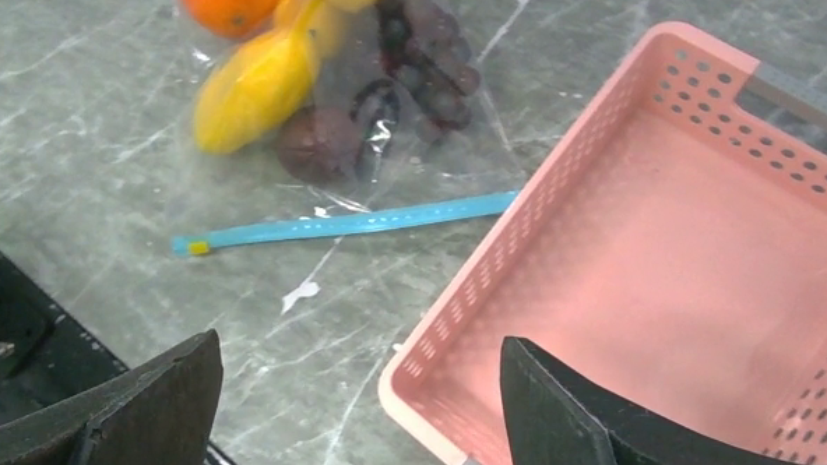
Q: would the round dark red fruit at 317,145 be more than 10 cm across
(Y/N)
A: N
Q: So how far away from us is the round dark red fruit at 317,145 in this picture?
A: about 42.2 cm
